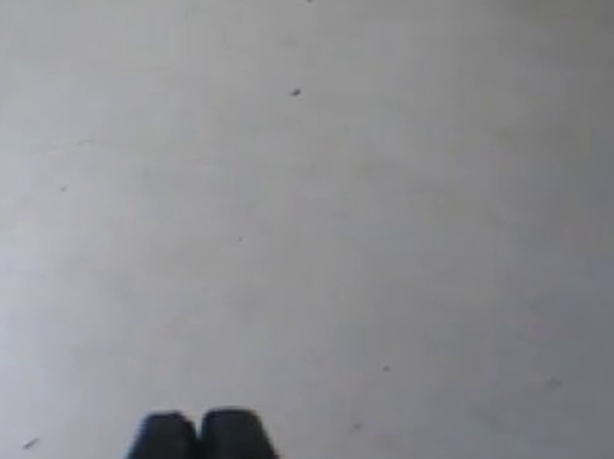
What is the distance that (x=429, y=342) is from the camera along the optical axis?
279 millimetres

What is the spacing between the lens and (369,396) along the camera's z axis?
0.909ft

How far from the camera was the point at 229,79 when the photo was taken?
34.4 centimetres

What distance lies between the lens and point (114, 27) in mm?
373

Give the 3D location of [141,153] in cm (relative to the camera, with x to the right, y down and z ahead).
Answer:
(-5.6, -2.6, 34.0)

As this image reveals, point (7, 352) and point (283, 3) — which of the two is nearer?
point (7, 352)

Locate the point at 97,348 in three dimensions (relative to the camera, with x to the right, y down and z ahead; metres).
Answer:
(-0.064, 0.037, 0.308)

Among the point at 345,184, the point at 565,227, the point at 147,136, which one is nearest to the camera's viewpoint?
the point at 565,227

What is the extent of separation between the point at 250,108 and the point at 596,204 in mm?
114

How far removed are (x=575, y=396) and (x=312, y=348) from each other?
7.0 centimetres

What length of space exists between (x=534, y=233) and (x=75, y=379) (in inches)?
5.54

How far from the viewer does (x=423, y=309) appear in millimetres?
285

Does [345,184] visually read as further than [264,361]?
Yes

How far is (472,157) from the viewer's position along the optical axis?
30.3 centimetres

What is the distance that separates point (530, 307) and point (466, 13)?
0.10 metres

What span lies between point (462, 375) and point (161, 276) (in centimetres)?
9.8

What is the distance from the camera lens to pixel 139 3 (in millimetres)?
375

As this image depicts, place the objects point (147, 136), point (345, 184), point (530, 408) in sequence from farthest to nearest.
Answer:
point (147, 136) → point (345, 184) → point (530, 408)

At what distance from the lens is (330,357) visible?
28.5 cm

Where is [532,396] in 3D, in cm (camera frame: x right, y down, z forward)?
(5.6, 4.2, 26.5)

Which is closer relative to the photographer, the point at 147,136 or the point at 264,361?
the point at 264,361

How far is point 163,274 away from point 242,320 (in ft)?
0.11

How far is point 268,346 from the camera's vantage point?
0.959ft
